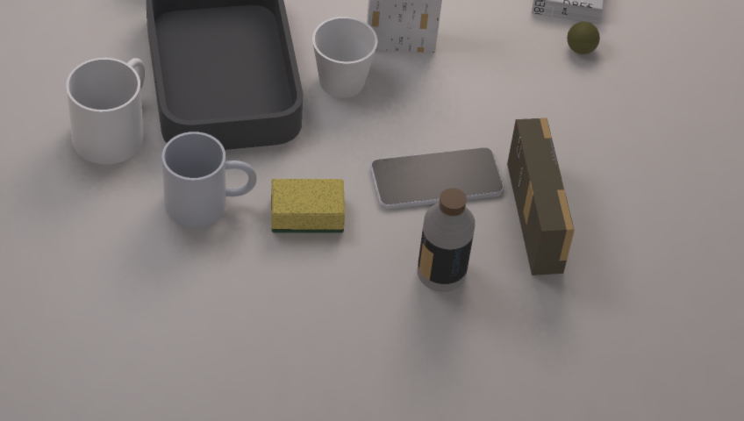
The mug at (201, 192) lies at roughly 2.01 metres from the camera.
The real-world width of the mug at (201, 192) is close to 0.10 metres.
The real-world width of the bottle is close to 0.06 metres.
